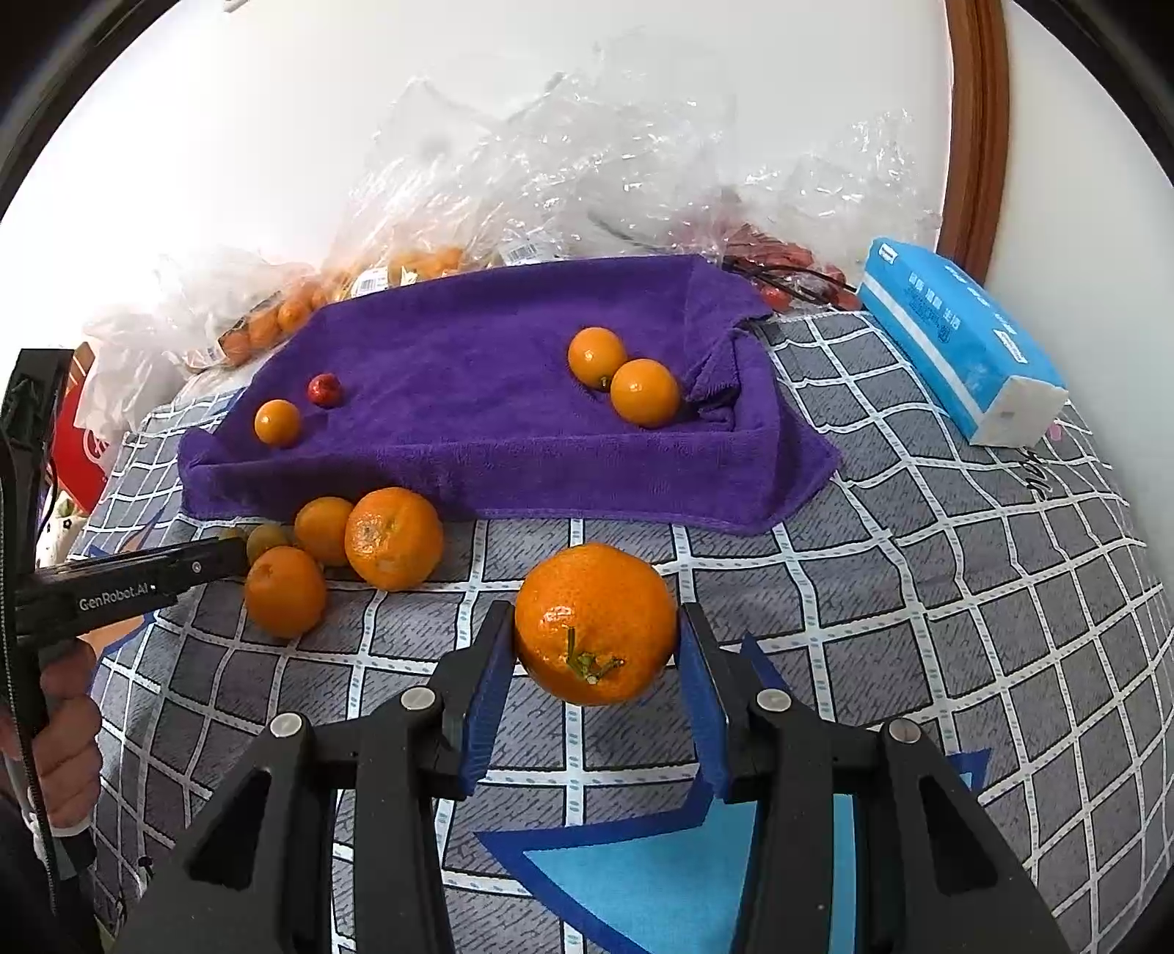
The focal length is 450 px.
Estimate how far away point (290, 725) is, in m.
0.06
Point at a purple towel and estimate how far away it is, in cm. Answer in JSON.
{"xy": [467, 409], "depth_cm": 24.6}
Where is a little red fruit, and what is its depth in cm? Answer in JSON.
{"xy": [323, 392], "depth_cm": 25.6}
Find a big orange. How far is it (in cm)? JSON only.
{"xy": [593, 610], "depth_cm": 10.0}
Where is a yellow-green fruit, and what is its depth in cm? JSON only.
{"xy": [271, 534], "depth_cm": 17.7}
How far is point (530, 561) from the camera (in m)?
0.18
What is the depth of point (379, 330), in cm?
31.9
